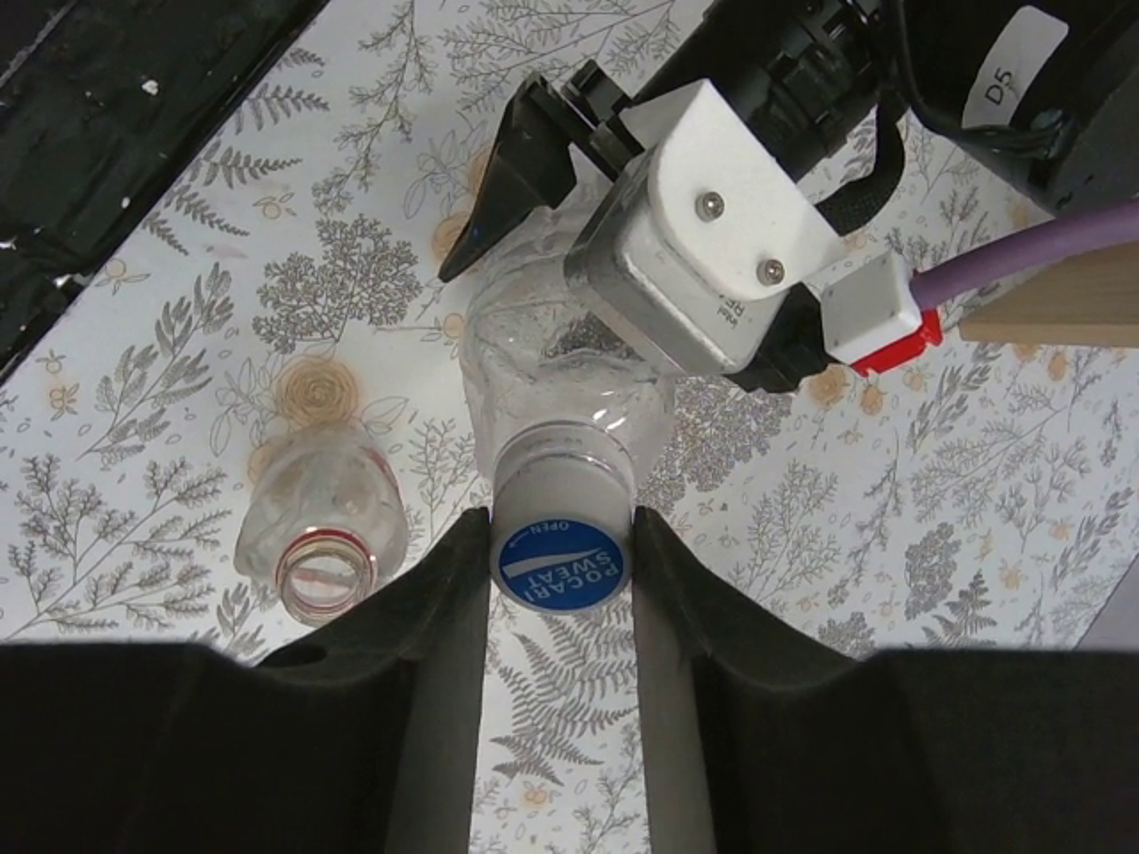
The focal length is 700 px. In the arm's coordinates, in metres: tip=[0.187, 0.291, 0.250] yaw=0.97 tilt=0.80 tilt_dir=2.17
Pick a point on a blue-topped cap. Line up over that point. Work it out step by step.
Blue-topped cap: at (561, 566)
Going straight down, the gripper lands at: (563, 524)
Offset right in the picture ≈ -0.006 m
Offset up in the picture ≈ -0.003 m
Picture right, in the arm's axes = (cos(yaw), sin(yaw)) = (cos(0.97), sin(0.97)) = (0.565, 0.825)
Picture up, in the arm's axes = (-sin(yaw), cos(yaw)) = (-0.825, 0.565)
Move = offset right × picture right + offset up × picture up = -0.006 × (0.565, 0.825) + (-0.003) × (-0.825, 0.565) = (-0.001, -0.007) m
New position = tip + move = (0.187, 0.291) + (-0.001, -0.007) = (0.186, 0.284) m
Length of the move = √((-0.001)² + (-0.007)²) = 0.007 m
Lined up before moving (within 0.02 m)? 0.007 < 0.02, so yes
